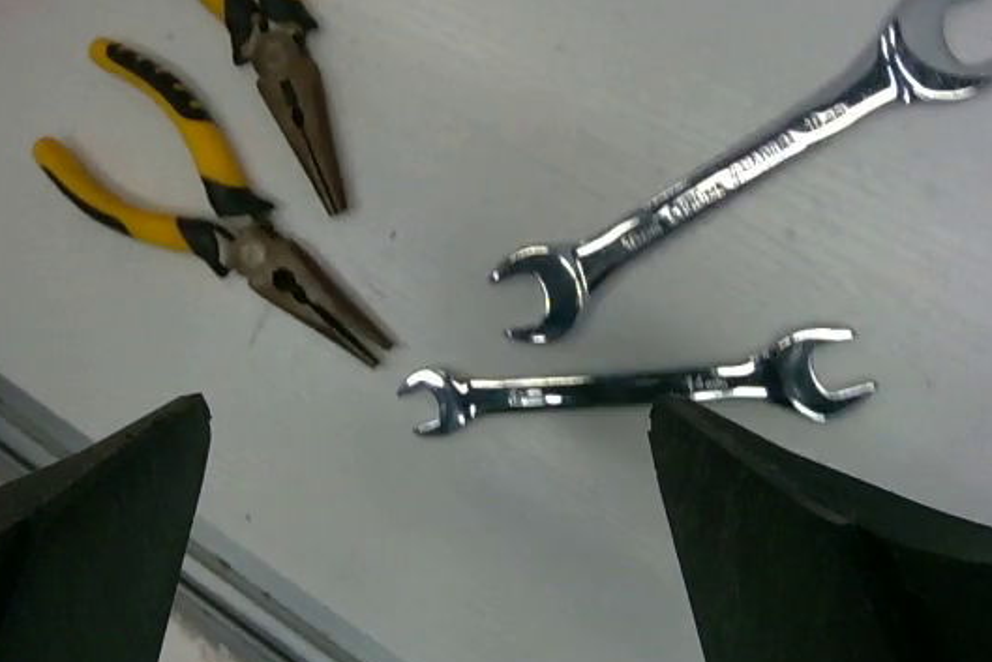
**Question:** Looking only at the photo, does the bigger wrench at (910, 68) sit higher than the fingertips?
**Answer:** Yes.

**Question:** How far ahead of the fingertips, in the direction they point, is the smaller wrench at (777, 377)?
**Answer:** 5.1 centimetres more.

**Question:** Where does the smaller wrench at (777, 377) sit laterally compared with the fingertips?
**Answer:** I'd say 10.8 centimetres to the right.

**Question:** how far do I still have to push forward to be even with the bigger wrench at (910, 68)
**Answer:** About 11.0 centimetres.

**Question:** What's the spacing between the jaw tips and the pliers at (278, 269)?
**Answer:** 13.3 centimetres, roughly.

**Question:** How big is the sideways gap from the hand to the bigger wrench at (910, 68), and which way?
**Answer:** Around 14.2 centimetres to the right.

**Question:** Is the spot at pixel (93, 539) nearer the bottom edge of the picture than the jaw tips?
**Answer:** Yes.

